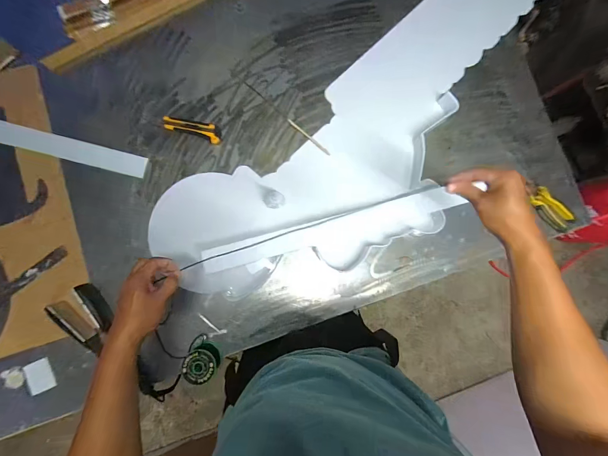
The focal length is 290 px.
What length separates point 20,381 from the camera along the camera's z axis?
1.998 ft

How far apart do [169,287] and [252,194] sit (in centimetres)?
31.5

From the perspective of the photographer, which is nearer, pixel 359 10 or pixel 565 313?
pixel 565 313

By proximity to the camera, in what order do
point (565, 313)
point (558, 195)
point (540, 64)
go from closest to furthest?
1. point (565, 313)
2. point (558, 195)
3. point (540, 64)

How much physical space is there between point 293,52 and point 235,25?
0.519 ft

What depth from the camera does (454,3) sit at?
793mm

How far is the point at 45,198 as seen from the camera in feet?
2.179

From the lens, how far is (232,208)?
697 millimetres

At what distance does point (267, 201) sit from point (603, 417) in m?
0.609

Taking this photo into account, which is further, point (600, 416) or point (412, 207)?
point (412, 207)

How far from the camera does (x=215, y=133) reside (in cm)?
70.9

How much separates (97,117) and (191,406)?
131.3 centimetres

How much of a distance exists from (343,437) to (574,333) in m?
0.290

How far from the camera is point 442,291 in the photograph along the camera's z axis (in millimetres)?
1509

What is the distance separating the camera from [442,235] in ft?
2.349

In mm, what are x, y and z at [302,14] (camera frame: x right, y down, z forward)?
(-5, -568, 766)

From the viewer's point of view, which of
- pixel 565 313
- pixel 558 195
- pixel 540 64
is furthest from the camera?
pixel 540 64

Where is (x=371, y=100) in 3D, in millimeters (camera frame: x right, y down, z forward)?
(177, -335, 758)

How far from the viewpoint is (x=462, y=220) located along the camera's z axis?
707mm

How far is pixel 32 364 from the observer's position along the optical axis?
620 millimetres

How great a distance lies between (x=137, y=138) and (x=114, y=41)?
0.833 feet

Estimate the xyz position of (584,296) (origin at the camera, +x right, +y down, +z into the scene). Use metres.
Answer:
(1.506, 0.369, 1.546)

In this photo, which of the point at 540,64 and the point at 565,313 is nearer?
the point at 565,313
